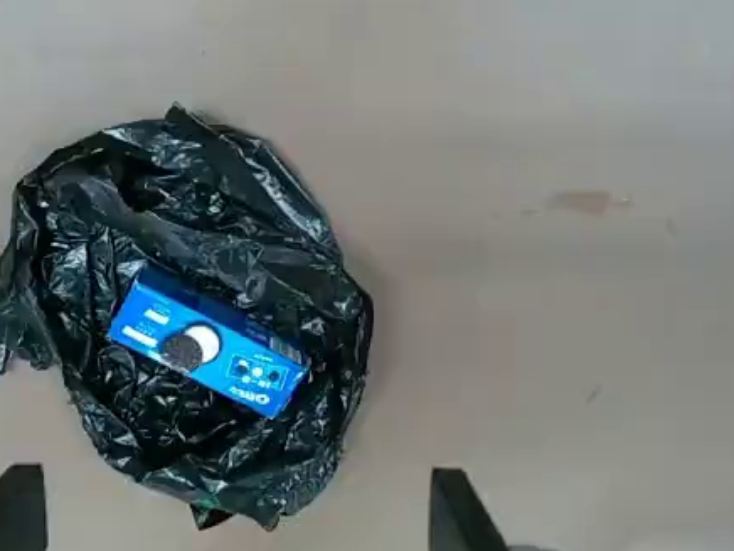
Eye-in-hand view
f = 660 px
Move the jaws to point at the black bag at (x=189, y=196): how far each way?
left: 6.7 cm, up: 5.9 cm
gripper pushed 81 cm where it points... still short of the black bag?
no
